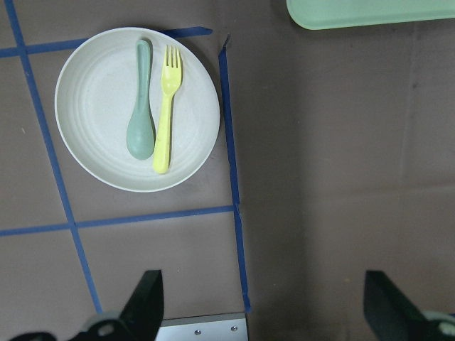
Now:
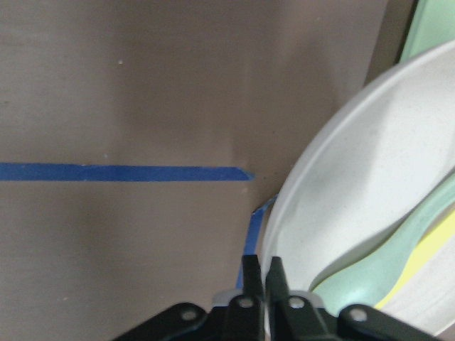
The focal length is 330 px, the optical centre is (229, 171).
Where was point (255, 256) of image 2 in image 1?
on the gripper
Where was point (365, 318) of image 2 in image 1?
on the gripper
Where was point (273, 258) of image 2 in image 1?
on the gripper
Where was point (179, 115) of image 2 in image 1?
[158, 9]
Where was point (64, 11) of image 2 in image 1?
out of view
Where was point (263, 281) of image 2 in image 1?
on the gripper
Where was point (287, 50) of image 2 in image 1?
out of view
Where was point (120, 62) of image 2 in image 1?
out of view
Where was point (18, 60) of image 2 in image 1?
out of view
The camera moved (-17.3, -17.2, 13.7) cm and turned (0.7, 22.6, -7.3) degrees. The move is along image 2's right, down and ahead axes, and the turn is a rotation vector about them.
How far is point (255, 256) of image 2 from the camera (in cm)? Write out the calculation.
Match in image 1: it moves with the camera, so can't triangulate
Depth ≈ 16.0 cm
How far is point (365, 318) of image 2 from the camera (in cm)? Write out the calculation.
Match in image 1: it moves with the camera, so can't triangulate
Depth ≈ 10.3 cm
